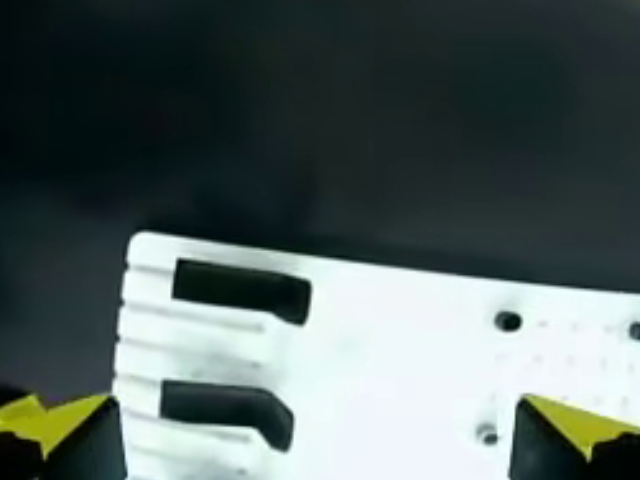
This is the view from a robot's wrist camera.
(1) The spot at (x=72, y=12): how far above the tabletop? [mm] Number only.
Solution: 0
